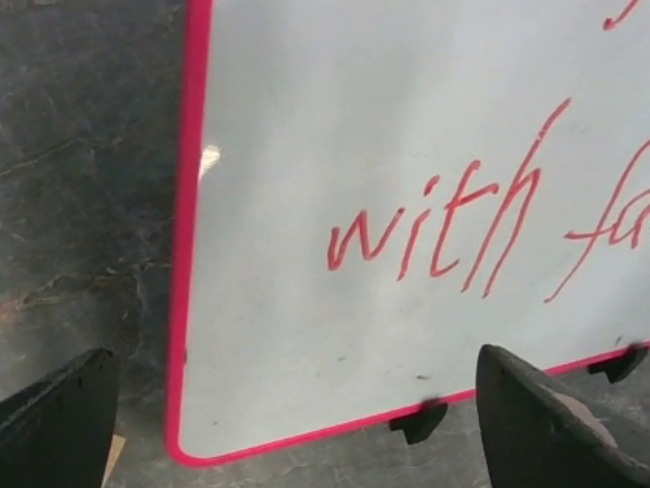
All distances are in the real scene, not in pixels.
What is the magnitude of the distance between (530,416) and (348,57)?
0.122 m

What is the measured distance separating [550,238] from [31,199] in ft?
0.761

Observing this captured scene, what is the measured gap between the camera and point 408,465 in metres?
0.376

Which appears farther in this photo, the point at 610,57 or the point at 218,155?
the point at 610,57

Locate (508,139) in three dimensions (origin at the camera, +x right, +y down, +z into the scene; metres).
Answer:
(0.067, -0.038, 0.249)

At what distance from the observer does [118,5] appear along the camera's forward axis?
31.4cm

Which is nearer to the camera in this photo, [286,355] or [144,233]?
[286,355]

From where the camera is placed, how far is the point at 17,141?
0.960ft

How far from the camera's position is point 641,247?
34.3cm

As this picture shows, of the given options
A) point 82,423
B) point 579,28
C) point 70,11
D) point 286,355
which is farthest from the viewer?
point 70,11

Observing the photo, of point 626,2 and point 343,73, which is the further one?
point 626,2

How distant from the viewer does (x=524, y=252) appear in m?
0.299

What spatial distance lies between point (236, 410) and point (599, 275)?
0.640 ft

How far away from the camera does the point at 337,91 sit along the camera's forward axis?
20.2 centimetres

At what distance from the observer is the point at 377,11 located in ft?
0.628

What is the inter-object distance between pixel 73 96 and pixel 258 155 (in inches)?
5.64

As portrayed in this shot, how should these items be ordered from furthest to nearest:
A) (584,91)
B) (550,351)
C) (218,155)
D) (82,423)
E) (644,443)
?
1. (550,351)
2. (584,91)
3. (218,155)
4. (82,423)
5. (644,443)

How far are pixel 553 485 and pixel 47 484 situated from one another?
3.13 inches

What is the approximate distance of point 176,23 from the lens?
0.327 m

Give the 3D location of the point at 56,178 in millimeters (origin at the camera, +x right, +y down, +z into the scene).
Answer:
(-122, -29, 299)

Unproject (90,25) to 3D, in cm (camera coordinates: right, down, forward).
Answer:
(-10.8, -10.0, 30.8)

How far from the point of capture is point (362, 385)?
0.309 metres

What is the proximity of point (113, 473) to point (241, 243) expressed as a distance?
15.3 centimetres
